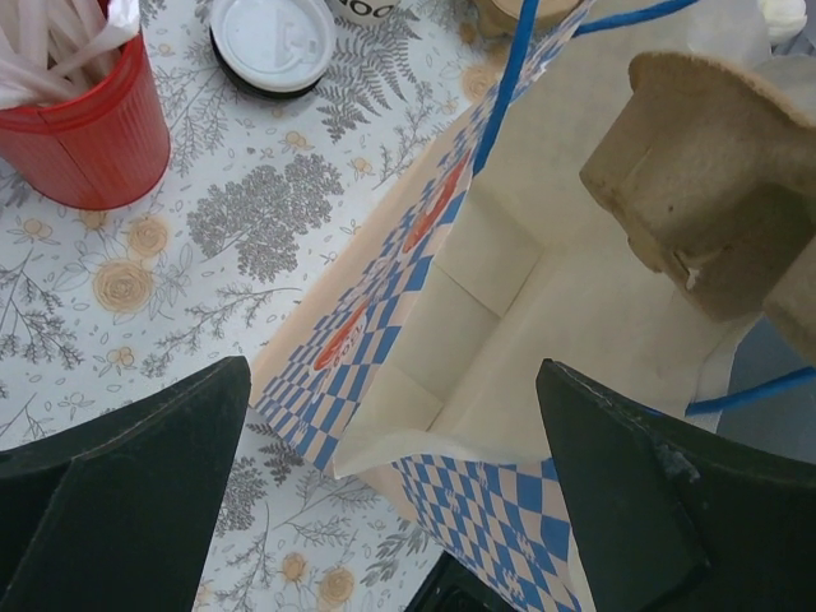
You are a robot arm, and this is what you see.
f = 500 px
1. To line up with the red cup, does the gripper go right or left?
left
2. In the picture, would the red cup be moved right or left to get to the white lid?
right
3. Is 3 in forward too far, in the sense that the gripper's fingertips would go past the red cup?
nope
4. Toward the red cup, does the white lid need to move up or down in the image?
down
